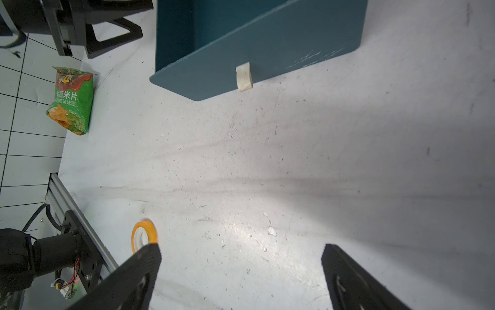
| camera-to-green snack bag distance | 40.1 centimeters. |
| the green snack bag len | 13.5 centimeters. |
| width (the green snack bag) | 8.5 centimeters. |
